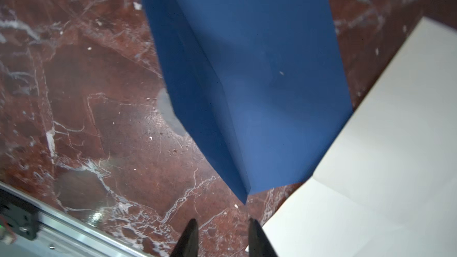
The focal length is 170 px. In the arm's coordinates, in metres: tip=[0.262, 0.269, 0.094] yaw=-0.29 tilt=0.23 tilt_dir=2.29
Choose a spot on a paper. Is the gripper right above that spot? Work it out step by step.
Paper: at (397, 166)
Spot straight below the gripper: (240, 151)
Error right in the image ≈ 0.131 m
Error up in the image ≈ 0.004 m
Image right, in the arm's axes = (cos(yaw), sin(yaw)) = (cos(-0.29), sin(-0.29)) = (0.958, -0.286)
Image up, in the arm's axes = (-sin(yaw), cos(yaw)) = (0.286, 0.958)
Move = error right × image right + error up × image up = 0.131 × (0.958, -0.286) + 0.004 × (0.286, 0.958) = (0.127, -0.034) m
New position = tip + move = (0.262, 0.269) + (0.127, -0.034) = (0.389, 0.235) m
Length of the move = √(0.127² + (-0.034)²) = 0.131 m
Lined up (within 0.02 m)? 0.131 ≥ 0.02, so no
